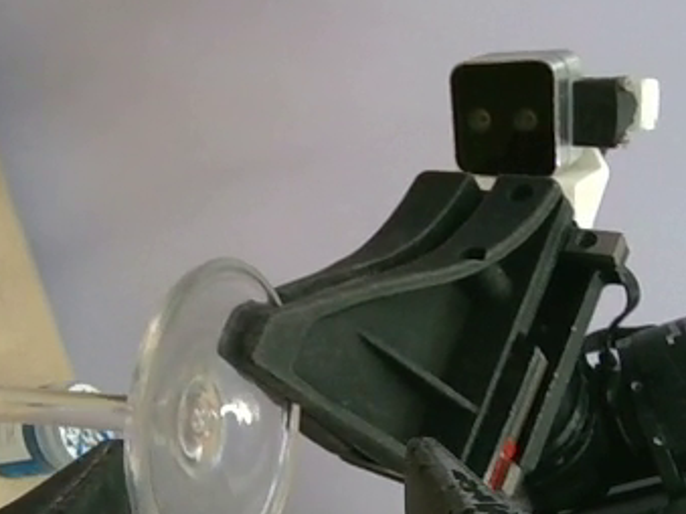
Question: Work out which of the spot at pixel (500, 156) and the spot at pixel (381, 448) is closer to the camera.
Answer: the spot at pixel (381, 448)

Question: Looking at this photo, what's the depth of the spot at pixel (468, 440), in centimetres? A rough figure will do.
Answer: 22 cm

Question: Estimate the true distance between the spot at pixel (468, 440) and the spot at pixel (128, 375). Give it in centimetres. A rough figure will do.
Answer: 51 cm

Question: Which one is less deep in the scene, the spot at pixel (118, 136) or the spot at pixel (231, 343)?
Answer: the spot at pixel (231, 343)

Question: How far away from the viewer does the spot at pixel (128, 375) sit, in centimetres? A rough figure will do.
Answer: 67 cm

